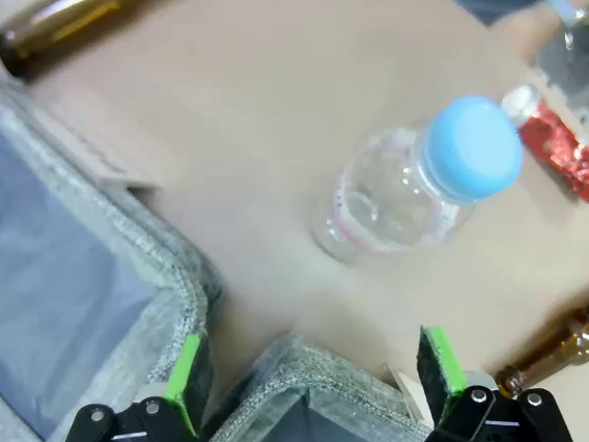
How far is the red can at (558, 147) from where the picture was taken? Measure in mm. That's 267 mm.
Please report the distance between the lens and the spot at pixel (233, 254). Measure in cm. Roughly 25 cm from the viewpoint.
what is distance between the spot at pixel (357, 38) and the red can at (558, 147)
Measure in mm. Around 200 mm.
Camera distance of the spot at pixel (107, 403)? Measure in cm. The depth is 15 cm.
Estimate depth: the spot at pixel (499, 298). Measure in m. Around 0.27 m.
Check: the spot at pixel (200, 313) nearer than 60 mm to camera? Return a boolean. false
